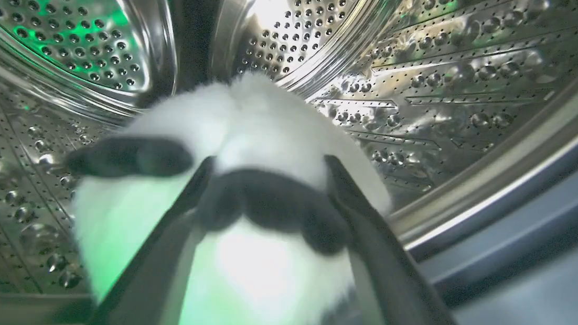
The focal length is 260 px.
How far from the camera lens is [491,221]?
5.22 inches

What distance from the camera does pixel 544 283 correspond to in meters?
0.115

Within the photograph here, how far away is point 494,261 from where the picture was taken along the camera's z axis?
0.422ft

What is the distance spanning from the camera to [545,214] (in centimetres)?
12.0

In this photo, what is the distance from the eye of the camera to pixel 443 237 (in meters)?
0.141

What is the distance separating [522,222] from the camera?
0.125 metres

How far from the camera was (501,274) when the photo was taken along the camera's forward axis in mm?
126

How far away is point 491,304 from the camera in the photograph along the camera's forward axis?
0.402 ft

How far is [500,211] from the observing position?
0.130m
